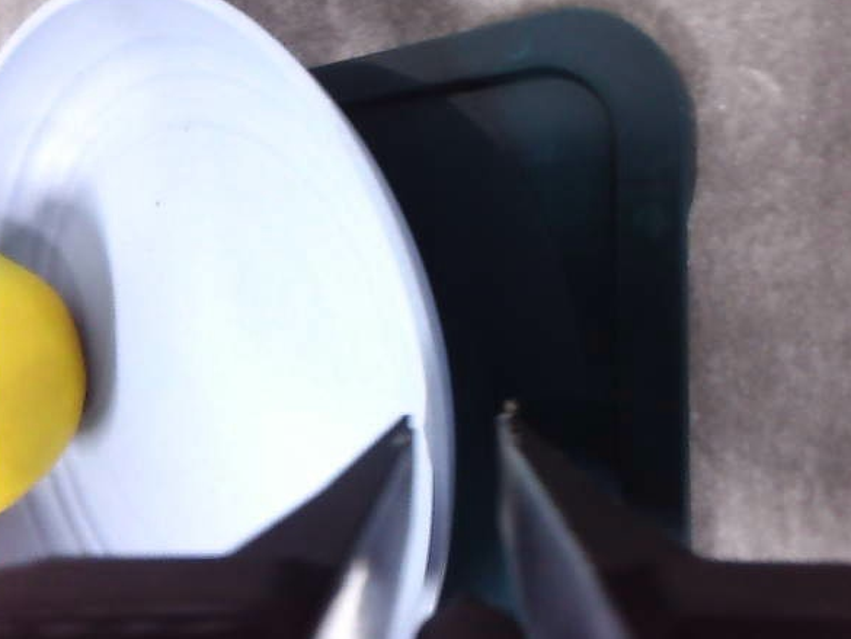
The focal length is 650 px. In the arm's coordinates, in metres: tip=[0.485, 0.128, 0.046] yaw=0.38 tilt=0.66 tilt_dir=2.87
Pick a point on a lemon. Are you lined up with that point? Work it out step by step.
Lemon: pixel (34, 364)
Going straight down, the gripper lands at: (463, 462)
Gap right in the picture ~ -0.137 m
Gap up in the picture ~ 0.012 m
Picture right, in the arm's axes = (cos(yaw), sin(yaw)) = (cos(0.38), sin(0.38)) = (0.929, 0.371)
Picture up, in the arm's axes = (-sin(yaw), cos(yaw)) = (-0.371, 0.929)
Move = gap right * picture right + gap up * picture up = -0.137 * (0.929, 0.371) + 0.012 * (-0.371, 0.929) = (-0.132, -0.040) m
New position = tip + move = (0.485, 0.128) + (-0.132, -0.040) = (0.353, 0.088) m
Length of the move = sqrt((-0.132)**2 + (-0.040)**2) = 0.138 m
Lined up (within 0.02 m)? 0.138 >= 0.02, so no
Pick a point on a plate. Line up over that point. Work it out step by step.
Plate: pixel (208, 216)
Going straight down, the gripper lands at: (463, 462)
Gap right in the picture ~ -0.083 m
Gap up in the picture ~ 0.054 m
Picture right, in the arm's axes = (cos(yaw), sin(yaw)) = (cos(0.38), sin(0.38)) = (0.929, 0.371)
Picture up, in the arm's axes = (-sin(yaw), cos(yaw)) = (-0.371, 0.929)
Move = gap right * picture right + gap up * picture up = -0.083 * (0.929, 0.371) + 0.054 * (-0.371, 0.929) = (-0.097, 0.019) m
New position = tip + move = (0.485, 0.128) + (-0.097, 0.019) = (0.388, 0.147) m
Length of the move = sqrt((-0.097)**2 + 0.019**2) = 0.099 m
Lined up before moving (within 0.02 m)? 0.099 >= 0.02, so no
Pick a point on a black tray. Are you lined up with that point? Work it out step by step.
Black tray: pixel (528, 140)
Going straight down, the gripper lands at: (463, 462)
Gap right in the picture ~ 0.005 m
Gap up in the picture ~ 0.065 m
Picture right, in the arm's axes = (cos(yaw), sin(yaw)) = (cos(0.38), sin(0.38)) = (0.929, 0.371)
Picture up, in the arm's axes = (-sin(yaw), cos(yaw)) = (-0.371, 0.929)
Move = gap right * picture right + gap up * picture up = 0.005 * (0.929, 0.371) + 0.065 * (-0.371, 0.929) = (-0.019, 0.062) m
New position = tip + move = (0.485, 0.128) + (-0.019, 0.062) = (0.466, 0.190) m
Length of the move = sqrt((-0.019)**2 + 0.062**2) = 0.065 m
Lined up (within 0.02 m)? 0.065 >= 0.02, so no
